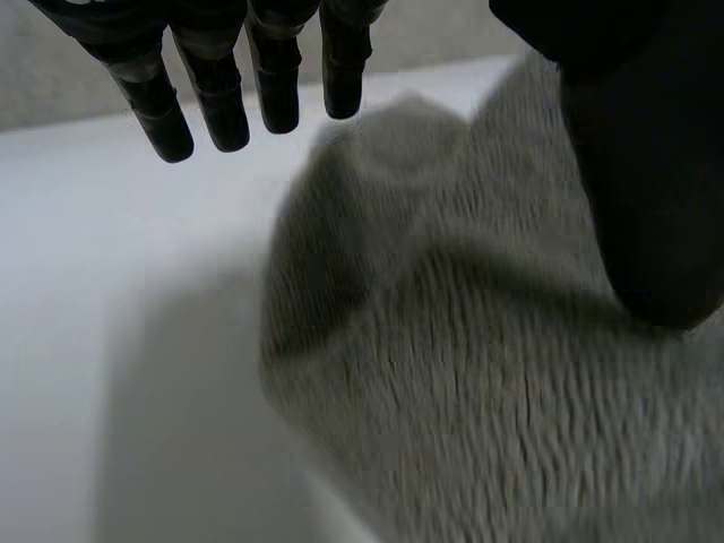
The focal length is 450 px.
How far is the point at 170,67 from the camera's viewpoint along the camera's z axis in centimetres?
58.5

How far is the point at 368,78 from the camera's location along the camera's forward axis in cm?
70.7

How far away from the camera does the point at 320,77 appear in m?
0.683

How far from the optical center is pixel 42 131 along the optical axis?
51.8 cm

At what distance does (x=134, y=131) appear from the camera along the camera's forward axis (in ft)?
1.617

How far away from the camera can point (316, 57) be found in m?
0.669

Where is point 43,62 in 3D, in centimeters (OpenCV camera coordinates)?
(-37.9, -25.2, 52.2)

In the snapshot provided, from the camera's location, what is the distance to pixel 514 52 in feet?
2.775

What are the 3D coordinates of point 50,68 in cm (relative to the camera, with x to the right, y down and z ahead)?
(-37.5, -24.8, 52.7)

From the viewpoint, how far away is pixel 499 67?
29.98 inches

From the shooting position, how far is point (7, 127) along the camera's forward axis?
53.2 centimetres

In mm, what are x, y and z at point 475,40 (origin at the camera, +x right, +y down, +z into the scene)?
(202, -423, 792)
